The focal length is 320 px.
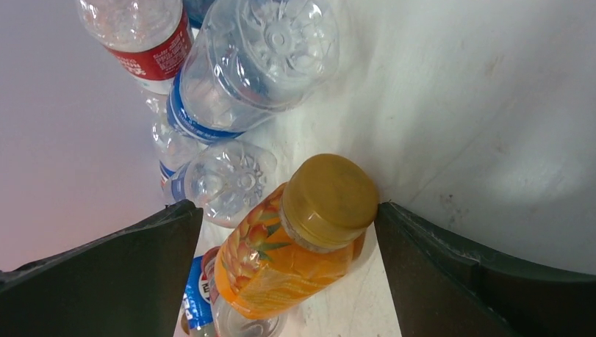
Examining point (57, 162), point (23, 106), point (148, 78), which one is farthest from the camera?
point (57, 162)

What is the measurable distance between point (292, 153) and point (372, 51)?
95 millimetres

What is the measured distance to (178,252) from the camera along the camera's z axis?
0.12 metres

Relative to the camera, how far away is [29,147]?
0.39 metres

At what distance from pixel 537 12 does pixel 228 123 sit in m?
0.15

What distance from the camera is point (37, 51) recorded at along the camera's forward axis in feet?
1.11

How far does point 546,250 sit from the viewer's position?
3.89 inches

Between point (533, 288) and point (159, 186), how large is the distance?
21.09 inches

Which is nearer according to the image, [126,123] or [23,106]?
[23,106]

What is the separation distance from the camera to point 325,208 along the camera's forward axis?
129mm

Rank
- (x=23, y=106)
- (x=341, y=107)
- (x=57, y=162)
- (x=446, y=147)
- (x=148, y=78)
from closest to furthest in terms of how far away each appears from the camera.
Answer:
(x=446, y=147) → (x=341, y=107) → (x=148, y=78) → (x=23, y=106) → (x=57, y=162)

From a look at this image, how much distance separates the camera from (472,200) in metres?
0.12

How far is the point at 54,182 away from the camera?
42.7 centimetres

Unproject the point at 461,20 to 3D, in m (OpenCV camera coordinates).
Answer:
(0.056, -0.051, 0.108)

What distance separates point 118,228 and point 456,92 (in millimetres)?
558

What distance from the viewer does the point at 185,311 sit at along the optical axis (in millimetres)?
379

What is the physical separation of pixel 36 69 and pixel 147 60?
238 mm

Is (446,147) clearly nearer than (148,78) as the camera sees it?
Yes

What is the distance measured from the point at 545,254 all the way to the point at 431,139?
53 mm

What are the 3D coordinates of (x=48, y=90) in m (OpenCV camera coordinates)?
(-0.290, -0.091, 0.363)

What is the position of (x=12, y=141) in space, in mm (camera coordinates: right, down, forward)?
(-343, -33, 374)

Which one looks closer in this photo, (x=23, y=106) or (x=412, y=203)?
(x=412, y=203)

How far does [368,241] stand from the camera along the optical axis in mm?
169
